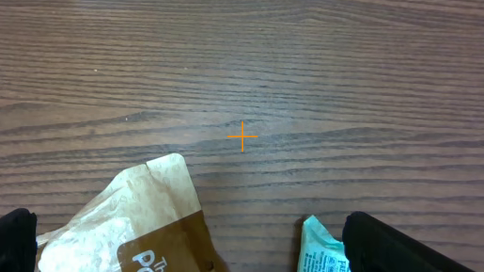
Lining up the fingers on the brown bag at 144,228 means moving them 3.5cm left and 7.6cm down.
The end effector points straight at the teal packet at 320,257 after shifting 7.2cm right and 8.0cm down.
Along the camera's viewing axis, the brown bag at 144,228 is 19.4cm out.
